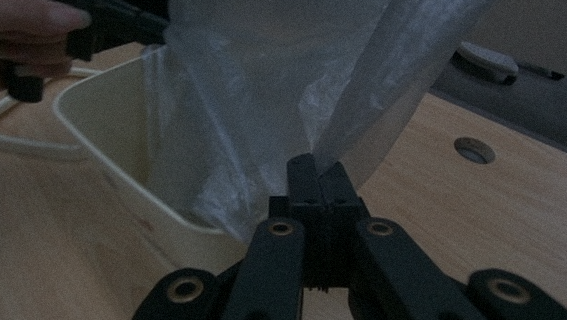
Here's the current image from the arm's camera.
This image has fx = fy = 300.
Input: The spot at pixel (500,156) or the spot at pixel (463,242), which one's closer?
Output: The spot at pixel (463,242)
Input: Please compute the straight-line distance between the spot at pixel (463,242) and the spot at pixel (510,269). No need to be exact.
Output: 4 cm
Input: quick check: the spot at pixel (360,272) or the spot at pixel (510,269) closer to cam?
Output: The spot at pixel (360,272)
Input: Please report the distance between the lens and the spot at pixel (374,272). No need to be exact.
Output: 6 cm
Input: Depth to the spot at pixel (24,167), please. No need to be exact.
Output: 32 cm
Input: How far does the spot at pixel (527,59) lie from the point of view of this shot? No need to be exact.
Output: 119 cm
